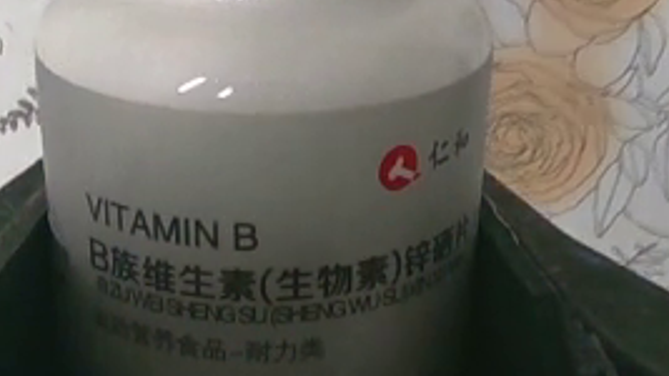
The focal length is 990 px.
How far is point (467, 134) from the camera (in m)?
0.101
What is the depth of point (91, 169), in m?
0.097
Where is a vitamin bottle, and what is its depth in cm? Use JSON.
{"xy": [264, 81], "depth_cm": 8.9}
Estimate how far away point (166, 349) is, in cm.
9.8
